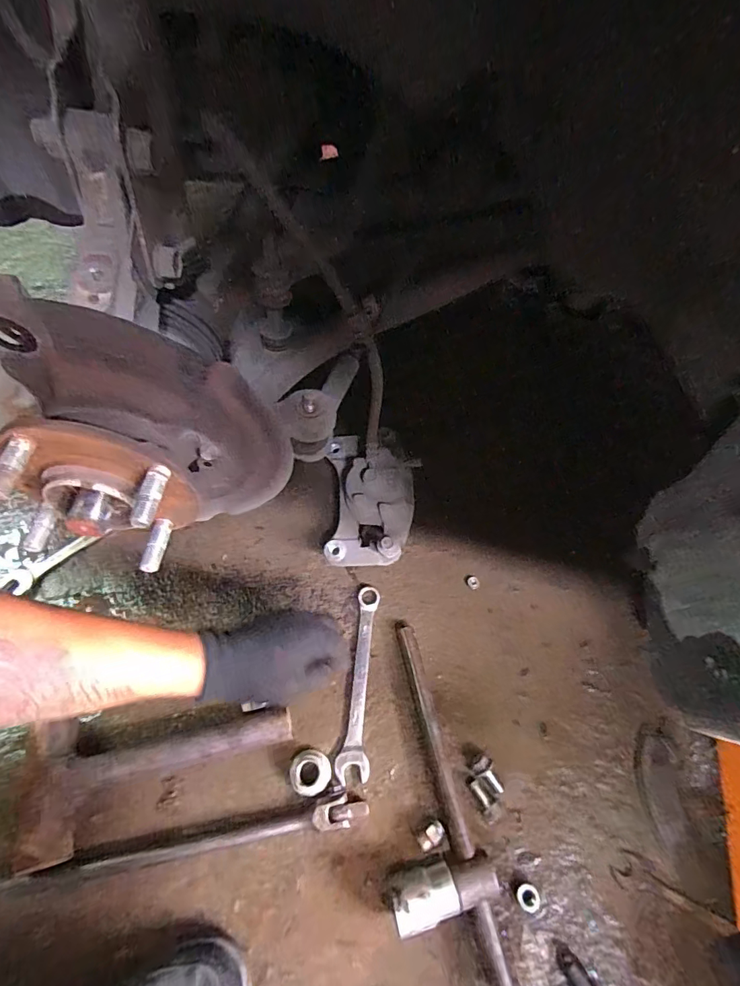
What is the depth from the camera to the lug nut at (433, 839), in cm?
44.6
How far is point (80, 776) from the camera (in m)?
0.45
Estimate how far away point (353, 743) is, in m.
0.52
